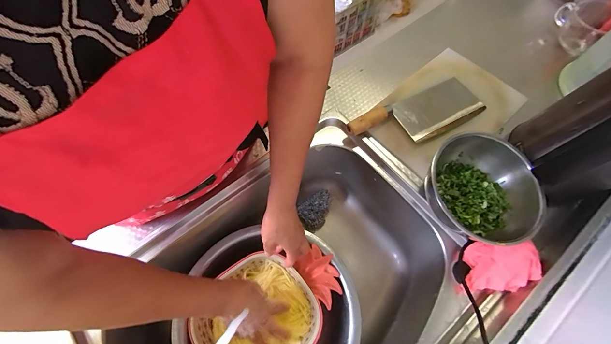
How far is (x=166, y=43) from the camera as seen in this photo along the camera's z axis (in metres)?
0.17

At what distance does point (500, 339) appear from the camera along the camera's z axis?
0.37m

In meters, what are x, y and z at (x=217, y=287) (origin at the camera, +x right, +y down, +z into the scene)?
(-0.128, 0.168, 0.412)

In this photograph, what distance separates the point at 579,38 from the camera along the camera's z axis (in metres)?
0.64

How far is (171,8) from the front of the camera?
0.17 meters

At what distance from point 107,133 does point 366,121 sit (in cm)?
41.1

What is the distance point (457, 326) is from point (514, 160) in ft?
0.90

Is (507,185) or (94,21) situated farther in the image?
(507,185)

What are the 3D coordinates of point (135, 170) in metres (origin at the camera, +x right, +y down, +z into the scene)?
(-0.124, -0.001, 0.207)

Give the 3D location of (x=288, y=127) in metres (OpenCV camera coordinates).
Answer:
(-0.021, -0.057, 0.364)

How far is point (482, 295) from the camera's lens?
0.44 m

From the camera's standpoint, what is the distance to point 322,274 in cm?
53.9

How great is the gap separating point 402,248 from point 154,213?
47.1 cm

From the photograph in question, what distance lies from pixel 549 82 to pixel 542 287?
1.714 feet

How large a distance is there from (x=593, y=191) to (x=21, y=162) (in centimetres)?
70.0

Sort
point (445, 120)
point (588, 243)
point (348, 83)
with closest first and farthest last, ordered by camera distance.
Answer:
point (588, 243)
point (445, 120)
point (348, 83)

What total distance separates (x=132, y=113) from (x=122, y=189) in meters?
0.06

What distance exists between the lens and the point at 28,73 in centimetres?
14.1

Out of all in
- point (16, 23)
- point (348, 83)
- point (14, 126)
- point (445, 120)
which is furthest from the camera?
point (348, 83)

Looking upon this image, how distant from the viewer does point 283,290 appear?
55.8cm

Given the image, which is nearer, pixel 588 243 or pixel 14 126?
pixel 14 126

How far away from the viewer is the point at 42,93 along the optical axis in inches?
5.81

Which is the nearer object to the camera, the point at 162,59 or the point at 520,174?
the point at 162,59
